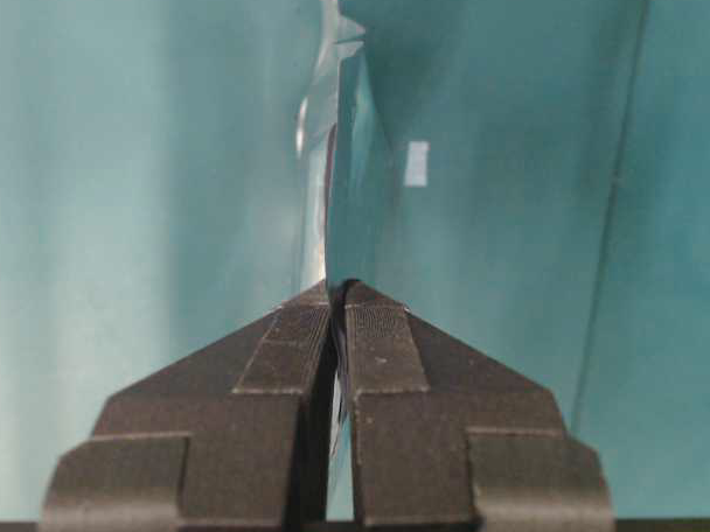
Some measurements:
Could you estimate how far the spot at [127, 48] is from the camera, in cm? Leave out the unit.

27.6

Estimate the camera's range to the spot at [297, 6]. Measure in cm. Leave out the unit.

27.9

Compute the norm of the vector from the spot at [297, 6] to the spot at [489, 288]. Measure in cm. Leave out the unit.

14.1

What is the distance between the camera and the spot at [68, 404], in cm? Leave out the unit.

32.0

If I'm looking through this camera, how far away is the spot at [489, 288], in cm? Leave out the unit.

32.9

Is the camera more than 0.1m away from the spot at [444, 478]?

Nope

